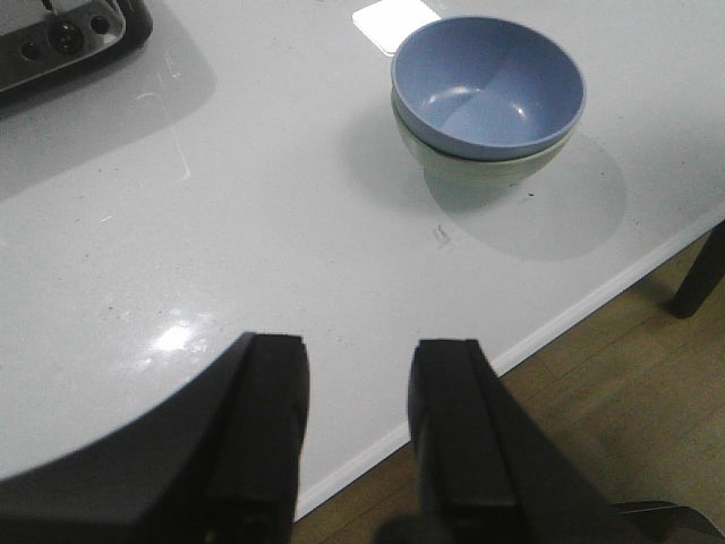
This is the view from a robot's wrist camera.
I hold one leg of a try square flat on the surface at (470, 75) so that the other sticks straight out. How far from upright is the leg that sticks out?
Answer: approx. 49°
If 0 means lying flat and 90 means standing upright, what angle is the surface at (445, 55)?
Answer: approx. 64°
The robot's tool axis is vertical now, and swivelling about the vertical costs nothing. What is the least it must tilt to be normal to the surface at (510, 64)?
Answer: approx. 62°
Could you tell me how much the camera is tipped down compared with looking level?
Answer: approx. 59°
